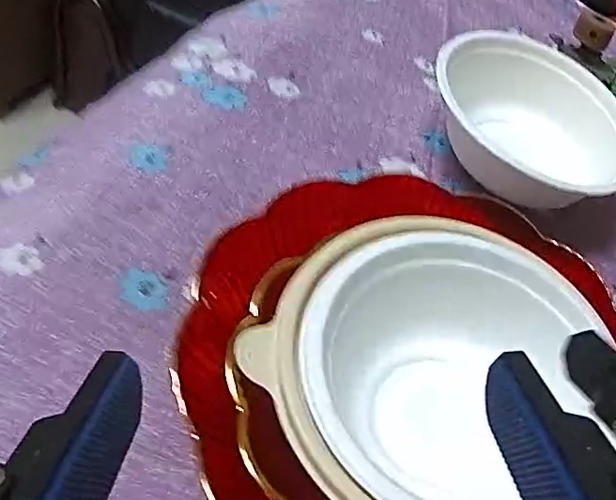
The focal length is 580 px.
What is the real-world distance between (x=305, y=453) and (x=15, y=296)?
14.1 centimetres

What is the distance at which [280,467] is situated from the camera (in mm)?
172

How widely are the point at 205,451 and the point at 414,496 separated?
6.4cm

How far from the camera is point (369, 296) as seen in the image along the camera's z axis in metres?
0.22

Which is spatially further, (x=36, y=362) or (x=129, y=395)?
(x=36, y=362)

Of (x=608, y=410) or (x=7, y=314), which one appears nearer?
(x=608, y=410)

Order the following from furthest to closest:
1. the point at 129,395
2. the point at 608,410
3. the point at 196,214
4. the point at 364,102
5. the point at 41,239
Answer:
the point at 364,102
the point at 196,214
the point at 41,239
the point at 608,410
the point at 129,395

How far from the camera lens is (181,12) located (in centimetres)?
113.7

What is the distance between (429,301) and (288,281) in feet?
0.22

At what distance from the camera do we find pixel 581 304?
0.23 meters

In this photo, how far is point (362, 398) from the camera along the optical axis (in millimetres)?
211

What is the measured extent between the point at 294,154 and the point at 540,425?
260 mm

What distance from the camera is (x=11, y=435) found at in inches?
7.36

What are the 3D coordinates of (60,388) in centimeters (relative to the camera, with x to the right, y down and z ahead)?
(-9.5, 5.5, 20.5)

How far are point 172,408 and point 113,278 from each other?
66mm

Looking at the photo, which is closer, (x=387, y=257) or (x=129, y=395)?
(x=129, y=395)

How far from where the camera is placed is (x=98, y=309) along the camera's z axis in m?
0.23

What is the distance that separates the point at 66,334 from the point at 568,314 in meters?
0.21

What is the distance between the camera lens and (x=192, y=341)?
0.19m

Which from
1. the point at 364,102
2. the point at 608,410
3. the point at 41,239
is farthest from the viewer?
the point at 364,102

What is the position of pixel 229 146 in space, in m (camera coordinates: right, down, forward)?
(-0.044, -0.058, 0.320)

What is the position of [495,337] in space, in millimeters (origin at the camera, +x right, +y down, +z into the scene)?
(82, 39, 243)

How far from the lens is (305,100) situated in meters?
0.37
